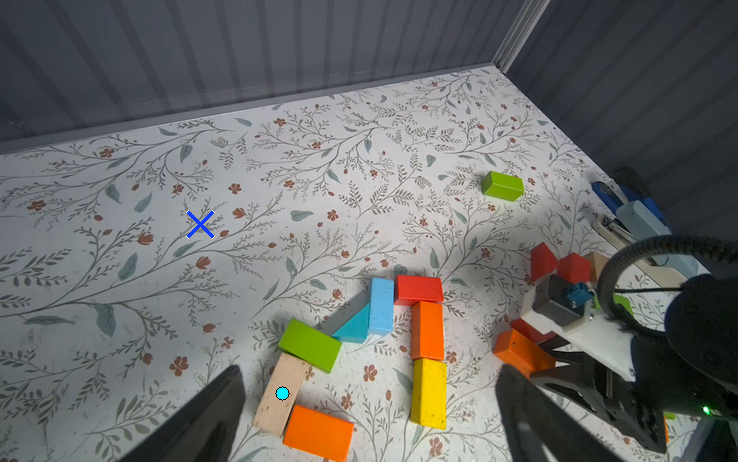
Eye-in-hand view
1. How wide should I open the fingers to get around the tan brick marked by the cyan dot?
approximately 3 cm
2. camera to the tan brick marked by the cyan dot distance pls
approximately 24 cm
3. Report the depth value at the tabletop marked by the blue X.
approximately 33 cm
